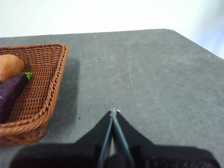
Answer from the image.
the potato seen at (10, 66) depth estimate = 0.326m
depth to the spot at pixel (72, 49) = 0.546m
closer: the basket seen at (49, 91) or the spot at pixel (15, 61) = the basket seen at (49, 91)
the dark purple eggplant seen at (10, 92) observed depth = 0.266m
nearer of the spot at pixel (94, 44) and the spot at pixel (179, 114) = the spot at pixel (179, 114)
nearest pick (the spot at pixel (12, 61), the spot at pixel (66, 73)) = the spot at pixel (12, 61)
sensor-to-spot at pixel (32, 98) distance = 0.313m
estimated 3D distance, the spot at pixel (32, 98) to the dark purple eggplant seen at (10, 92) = 0.050m
